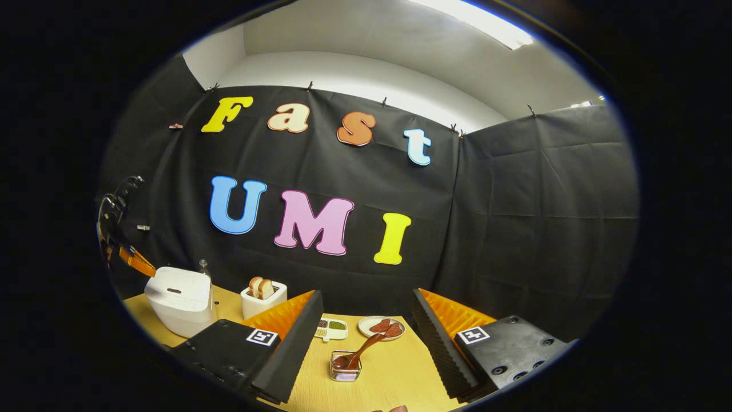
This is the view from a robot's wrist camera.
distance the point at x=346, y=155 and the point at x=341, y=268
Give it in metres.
0.661

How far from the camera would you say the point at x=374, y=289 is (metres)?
0.912

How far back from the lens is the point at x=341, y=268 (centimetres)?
87.2

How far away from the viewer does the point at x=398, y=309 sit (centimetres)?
94.6

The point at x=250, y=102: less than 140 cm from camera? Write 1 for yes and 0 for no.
1

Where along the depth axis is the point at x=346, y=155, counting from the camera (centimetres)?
92.4

